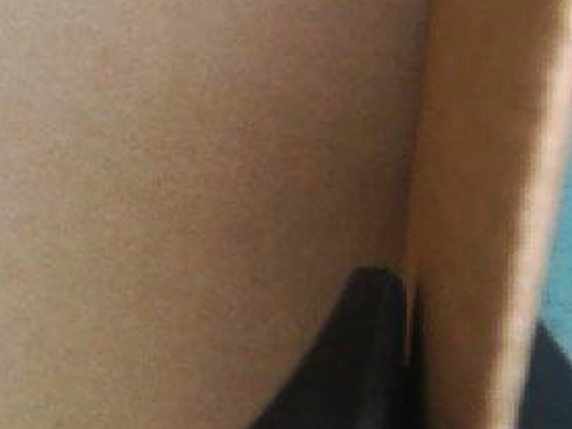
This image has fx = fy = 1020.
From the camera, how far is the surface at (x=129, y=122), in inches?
7.2 inches
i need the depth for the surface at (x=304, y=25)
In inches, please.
6.9 inches
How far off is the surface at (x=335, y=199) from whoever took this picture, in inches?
7.1 inches
